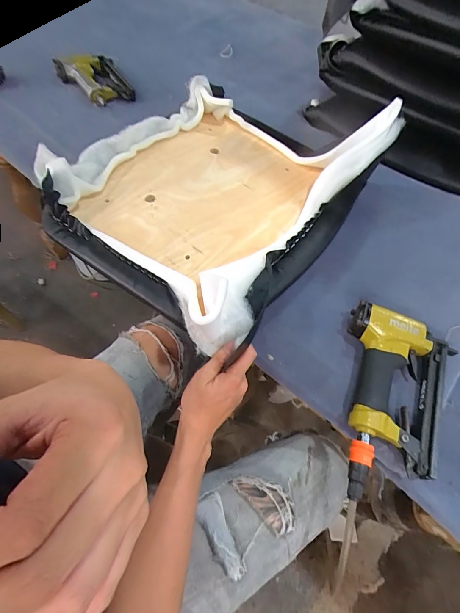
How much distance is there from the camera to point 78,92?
2.514 ft

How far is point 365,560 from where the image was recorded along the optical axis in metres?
0.955

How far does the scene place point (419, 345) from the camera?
17.22 inches

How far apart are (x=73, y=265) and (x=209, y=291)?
1.247 metres

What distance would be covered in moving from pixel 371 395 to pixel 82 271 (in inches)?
50.34

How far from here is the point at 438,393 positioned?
16.54 inches

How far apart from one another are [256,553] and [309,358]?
0.806 ft

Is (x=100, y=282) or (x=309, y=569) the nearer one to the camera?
(x=309, y=569)

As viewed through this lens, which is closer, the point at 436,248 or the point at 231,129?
the point at 436,248

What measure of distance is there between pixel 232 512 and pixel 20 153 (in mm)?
772

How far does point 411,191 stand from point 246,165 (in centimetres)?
33.0

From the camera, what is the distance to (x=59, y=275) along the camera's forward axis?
4.668 feet

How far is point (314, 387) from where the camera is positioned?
0.441 metres

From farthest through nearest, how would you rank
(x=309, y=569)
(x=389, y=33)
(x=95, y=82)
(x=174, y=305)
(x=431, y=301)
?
(x=309, y=569)
(x=95, y=82)
(x=389, y=33)
(x=431, y=301)
(x=174, y=305)

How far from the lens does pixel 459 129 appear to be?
601 millimetres

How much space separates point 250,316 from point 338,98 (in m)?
0.610

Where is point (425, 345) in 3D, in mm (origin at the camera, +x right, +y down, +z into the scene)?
(263, 53, 440)

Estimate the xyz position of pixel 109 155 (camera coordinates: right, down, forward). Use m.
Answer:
(-0.213, -0.268, 0.577)

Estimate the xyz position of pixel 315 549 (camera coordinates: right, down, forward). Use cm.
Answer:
(26.8, 75.8, 101.9)

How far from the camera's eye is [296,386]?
1.466 feet

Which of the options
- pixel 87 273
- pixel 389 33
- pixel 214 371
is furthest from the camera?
pixel 87 273

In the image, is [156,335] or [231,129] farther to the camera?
[231,129]

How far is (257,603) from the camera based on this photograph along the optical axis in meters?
0.916
